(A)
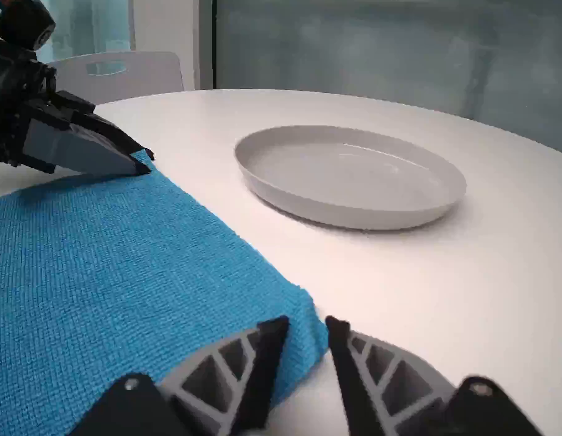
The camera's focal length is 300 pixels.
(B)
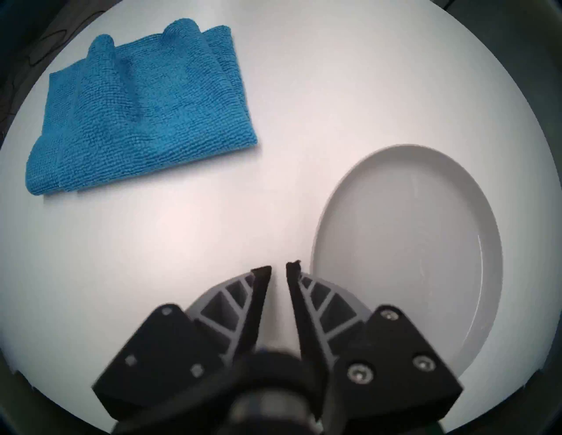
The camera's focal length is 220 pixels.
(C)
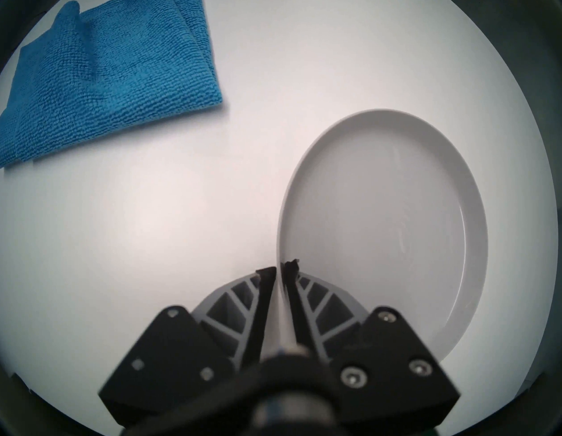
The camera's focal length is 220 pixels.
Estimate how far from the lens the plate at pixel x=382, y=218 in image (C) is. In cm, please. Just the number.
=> 14.9
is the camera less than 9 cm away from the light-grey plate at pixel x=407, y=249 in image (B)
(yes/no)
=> no
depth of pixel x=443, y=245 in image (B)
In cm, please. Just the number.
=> 16.0
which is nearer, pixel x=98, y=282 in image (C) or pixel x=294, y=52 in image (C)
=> pixel x=98, y=282 in image (C)
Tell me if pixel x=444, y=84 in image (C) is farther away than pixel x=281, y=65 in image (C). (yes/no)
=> yes
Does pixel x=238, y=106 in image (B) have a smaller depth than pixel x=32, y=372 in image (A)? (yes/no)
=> no
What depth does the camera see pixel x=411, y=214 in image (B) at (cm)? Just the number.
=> 15.9
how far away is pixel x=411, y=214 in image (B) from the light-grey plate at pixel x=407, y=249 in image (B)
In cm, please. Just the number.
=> 2.8
